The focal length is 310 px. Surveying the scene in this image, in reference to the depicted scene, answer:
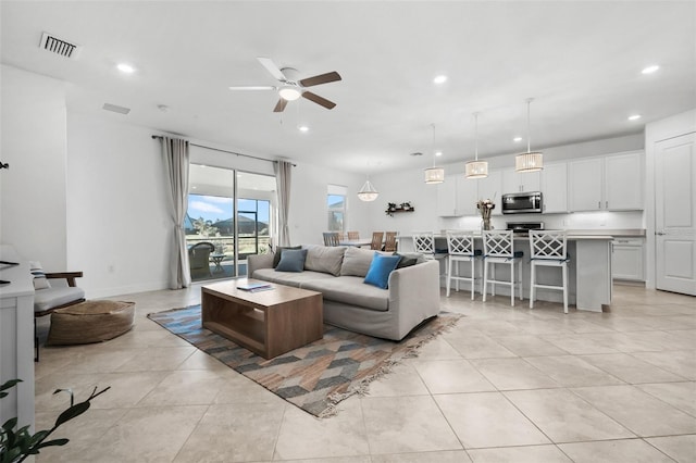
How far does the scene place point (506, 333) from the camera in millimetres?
3156

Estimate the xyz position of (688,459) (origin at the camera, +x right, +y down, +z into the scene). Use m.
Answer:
(1.63, 1.09, 1.47)

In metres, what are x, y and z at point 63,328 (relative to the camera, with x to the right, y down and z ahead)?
(-2.60, 0.89, 2.81)

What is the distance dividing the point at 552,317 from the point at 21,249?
19.8 feet

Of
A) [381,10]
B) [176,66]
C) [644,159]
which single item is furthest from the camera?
[644,159]

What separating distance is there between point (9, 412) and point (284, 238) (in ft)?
19.8

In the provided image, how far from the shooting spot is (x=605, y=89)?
3801 mm

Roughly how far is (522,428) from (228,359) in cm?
214

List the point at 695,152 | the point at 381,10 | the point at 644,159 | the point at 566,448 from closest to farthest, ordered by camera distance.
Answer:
the point at 566,448 → the point at 381,10 → the point at 695,152 → the point at 644,159

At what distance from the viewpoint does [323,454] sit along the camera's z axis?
1.50 m

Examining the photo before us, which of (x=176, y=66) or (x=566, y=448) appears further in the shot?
(x=176, y=66)

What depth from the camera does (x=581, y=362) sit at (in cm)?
247

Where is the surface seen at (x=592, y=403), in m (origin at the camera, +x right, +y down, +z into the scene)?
(1.51, 1.07, 1.91)

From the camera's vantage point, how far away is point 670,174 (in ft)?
16.0

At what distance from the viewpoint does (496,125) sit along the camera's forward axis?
5105 millimetres

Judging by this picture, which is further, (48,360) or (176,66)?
(176,66)

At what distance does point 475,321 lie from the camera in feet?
11.6

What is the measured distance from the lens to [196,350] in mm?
2754

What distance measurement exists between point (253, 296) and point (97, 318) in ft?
4.87

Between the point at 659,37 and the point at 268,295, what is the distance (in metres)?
4.30

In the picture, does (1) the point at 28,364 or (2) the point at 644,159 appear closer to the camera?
(1) the point at 28,364

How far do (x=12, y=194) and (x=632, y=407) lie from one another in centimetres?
565

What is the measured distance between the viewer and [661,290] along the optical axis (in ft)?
16.3
